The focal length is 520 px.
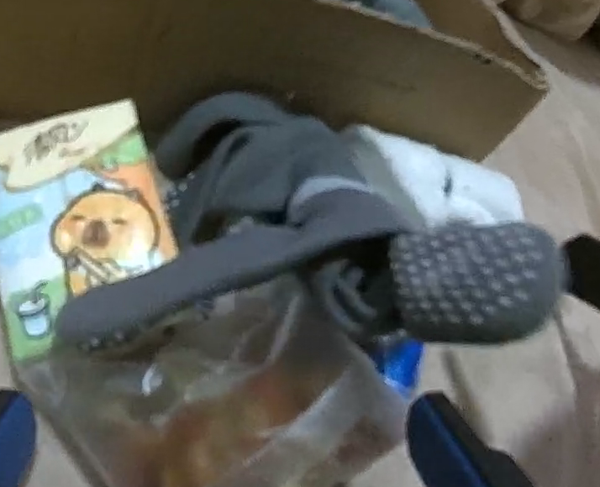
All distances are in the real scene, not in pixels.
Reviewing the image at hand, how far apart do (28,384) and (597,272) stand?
0.157m

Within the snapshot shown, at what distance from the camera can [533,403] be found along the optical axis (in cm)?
19.9

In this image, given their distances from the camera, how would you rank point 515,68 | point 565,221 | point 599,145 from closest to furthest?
point 515,68 → point 565,221 → point 599,145

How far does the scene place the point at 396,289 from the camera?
101 millimetres

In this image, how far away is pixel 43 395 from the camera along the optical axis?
0.105 m

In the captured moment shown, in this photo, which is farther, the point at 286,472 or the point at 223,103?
the point at 223,103

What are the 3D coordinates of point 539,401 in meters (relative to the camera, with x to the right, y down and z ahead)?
(0.107, 0.067, 0.202)

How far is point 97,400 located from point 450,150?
0.177m

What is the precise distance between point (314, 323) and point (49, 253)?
62 mm

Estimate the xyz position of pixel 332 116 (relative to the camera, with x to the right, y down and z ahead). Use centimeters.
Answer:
(1.2, -4.5, 18.1)

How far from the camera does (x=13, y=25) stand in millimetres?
115

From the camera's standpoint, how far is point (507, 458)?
88 millimetres

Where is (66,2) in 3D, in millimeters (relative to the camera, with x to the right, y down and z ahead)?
(-58, -64, 114)

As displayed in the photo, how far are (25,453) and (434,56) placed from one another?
0.167 meters

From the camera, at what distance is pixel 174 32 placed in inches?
5.26

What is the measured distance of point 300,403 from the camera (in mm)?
101

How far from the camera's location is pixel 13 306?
104 millimetres

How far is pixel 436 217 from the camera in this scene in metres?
0.171

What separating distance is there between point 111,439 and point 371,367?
0.061m

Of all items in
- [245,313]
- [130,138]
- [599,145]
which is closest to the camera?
[245,313]

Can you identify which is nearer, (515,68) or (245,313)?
(245,313)

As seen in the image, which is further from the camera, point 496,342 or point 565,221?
point 565,221

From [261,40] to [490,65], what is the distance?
0.086 m
